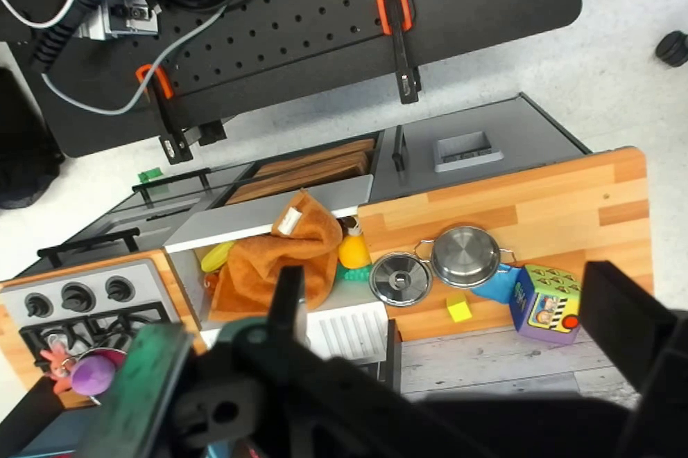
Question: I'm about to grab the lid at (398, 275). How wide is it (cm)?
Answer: 8.6 cm

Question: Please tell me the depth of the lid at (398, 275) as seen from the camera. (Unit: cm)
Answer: 78.3 cm

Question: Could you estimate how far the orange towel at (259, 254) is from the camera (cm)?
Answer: 79.8 cm

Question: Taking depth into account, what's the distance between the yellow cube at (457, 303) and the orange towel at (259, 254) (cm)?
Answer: 31.5 cm

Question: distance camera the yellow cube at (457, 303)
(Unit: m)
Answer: 0.774 m

